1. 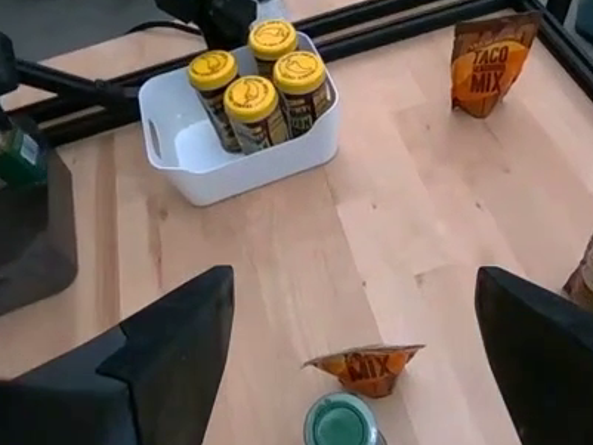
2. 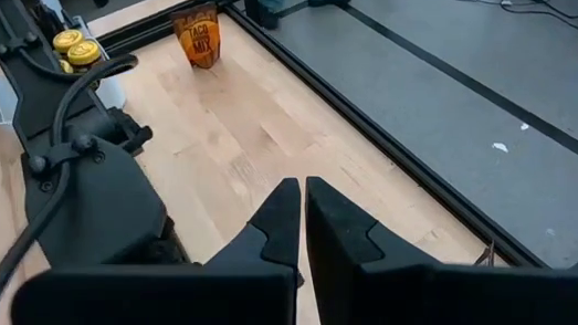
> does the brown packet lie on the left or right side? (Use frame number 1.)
right
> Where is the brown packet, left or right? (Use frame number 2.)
left
